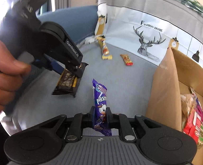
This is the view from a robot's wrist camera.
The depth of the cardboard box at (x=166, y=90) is 15.8 centimeters.
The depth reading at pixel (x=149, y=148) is 4.2 centimeters.
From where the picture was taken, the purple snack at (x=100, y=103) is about 13.5 centimeters away.
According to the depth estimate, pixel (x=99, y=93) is 14.8 centimeters from the camera.
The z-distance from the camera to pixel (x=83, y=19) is 35.1 centimeters.
